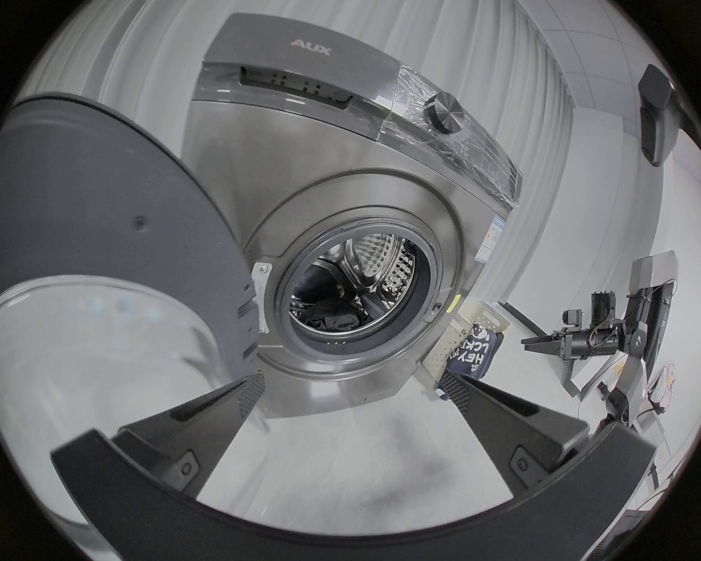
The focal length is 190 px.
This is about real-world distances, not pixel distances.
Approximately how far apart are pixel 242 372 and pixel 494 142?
0.56 metres

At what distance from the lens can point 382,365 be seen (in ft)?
1.58

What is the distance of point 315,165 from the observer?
0.632ft

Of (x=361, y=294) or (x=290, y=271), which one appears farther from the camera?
(x=361, y=294)

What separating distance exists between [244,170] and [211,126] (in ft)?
0.20

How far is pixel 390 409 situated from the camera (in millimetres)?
623

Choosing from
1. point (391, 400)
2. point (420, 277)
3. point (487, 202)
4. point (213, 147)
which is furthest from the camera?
point (391, 400)

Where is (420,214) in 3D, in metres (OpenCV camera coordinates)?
(0.113, -0.105, 0.285)

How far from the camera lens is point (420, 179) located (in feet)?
0.79

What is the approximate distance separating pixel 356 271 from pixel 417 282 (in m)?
0.27

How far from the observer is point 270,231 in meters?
0.22

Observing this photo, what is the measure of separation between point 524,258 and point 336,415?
2.44 metres

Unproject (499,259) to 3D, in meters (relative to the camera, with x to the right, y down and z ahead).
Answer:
(1.405, -0.188, 1.497)

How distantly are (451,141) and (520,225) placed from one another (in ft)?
6.06

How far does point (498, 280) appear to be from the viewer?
5.612 feet

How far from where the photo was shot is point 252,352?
0.24 meters

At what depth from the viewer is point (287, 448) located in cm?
41.7

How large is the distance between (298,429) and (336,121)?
2.365 feet

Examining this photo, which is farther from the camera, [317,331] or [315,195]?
[317,331]

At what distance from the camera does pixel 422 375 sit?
0.81 meters

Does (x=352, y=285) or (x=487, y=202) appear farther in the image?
(x=352, y=285)

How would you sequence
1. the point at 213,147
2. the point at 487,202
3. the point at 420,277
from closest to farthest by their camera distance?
the point at 213,147, the point at 487,202, the point at 420,277

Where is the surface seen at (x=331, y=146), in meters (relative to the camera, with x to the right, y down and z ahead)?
(-0.021, -0.149, 0.185)
